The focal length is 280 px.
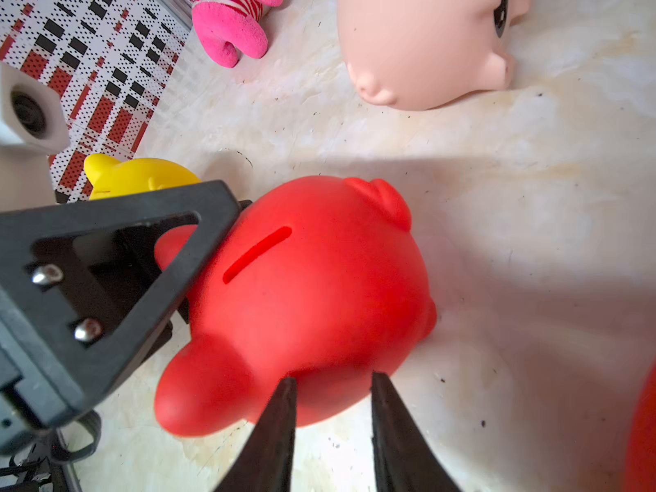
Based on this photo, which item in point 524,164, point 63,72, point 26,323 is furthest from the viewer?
point 63,72

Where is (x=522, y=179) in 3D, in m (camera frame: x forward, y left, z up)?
(0.153, -0.110, 0.035)

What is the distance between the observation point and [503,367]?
0.134 meters

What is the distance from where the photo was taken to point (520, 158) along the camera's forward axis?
157mm

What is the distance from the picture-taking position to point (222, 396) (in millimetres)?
93

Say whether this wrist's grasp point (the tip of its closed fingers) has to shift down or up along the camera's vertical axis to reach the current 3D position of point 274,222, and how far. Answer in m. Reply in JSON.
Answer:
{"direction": "up", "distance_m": 0.058}

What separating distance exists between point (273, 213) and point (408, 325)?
69 mm

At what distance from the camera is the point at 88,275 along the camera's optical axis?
0.101 meters

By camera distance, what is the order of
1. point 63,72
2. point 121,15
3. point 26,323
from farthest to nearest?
1. point 121,15
2. point 63,72
3. point 26,323

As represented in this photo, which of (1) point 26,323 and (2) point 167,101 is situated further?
(2) point 167,101

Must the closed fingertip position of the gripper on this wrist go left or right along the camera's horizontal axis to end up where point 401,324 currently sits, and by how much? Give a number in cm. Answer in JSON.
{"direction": "right", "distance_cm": 2.8}

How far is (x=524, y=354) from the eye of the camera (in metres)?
0.131

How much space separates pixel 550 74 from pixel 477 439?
19.5 centimetres

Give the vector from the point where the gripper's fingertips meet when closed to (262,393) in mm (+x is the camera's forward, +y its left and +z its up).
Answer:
(2, 24, 1)

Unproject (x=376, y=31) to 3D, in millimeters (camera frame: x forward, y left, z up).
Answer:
(144, -26, 106)

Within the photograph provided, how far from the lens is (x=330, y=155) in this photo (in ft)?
0.800

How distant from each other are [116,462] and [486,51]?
439 mm

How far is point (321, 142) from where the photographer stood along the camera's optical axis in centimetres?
25.6

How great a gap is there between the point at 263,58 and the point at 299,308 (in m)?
0.387

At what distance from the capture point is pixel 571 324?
125mm

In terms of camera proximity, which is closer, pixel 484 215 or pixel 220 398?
pixel 220 398

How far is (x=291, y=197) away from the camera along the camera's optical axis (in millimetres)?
115

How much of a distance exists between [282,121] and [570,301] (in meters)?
0.282

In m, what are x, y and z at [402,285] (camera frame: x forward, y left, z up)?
(0.111, -0.030, -0.015)

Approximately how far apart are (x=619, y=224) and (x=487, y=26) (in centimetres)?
10.7

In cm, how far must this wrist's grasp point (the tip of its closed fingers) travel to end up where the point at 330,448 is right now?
9.7
